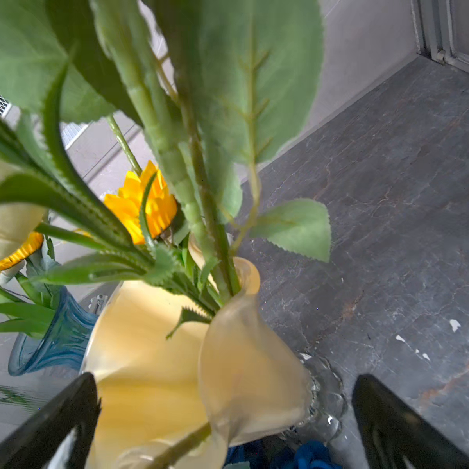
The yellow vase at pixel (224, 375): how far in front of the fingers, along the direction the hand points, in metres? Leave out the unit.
0.02
